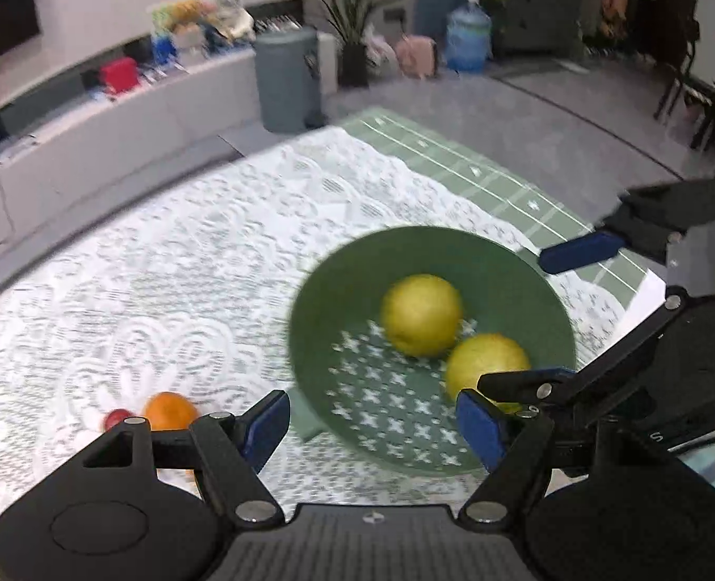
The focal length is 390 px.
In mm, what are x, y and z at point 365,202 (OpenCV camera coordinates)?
(9, -104, 458)

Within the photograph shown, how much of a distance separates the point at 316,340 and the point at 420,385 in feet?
0.299

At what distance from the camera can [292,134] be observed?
1.471 m

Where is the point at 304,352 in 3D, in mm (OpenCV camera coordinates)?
(-35, 41, 257)

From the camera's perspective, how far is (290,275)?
384 mm

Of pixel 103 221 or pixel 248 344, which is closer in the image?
pixel 248 344

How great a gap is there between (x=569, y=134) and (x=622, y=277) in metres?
1.521

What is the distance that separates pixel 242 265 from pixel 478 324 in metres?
0.241

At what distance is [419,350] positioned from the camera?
29.0 cm

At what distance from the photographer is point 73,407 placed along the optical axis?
11.13 inches

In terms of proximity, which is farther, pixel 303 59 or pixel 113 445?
pixel 303 59

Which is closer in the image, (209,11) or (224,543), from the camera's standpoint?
(224,543)

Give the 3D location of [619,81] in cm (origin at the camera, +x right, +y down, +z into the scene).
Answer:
(218.1, -179.9, 242.2)

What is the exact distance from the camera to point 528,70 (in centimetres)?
219.4

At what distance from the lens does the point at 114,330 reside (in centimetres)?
34.0

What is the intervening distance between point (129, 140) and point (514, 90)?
1.921m

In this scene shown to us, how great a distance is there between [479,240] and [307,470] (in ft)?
0.715

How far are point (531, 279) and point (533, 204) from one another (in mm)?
231

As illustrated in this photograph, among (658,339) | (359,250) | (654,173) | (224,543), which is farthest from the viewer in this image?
(654,173)

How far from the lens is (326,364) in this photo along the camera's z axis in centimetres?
29.8

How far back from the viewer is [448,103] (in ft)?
5.506

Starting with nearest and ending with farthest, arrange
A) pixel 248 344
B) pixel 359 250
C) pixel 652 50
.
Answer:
pixel 359 250
pixel 248 344
pixel 652 50

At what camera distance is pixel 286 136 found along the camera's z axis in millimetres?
1461
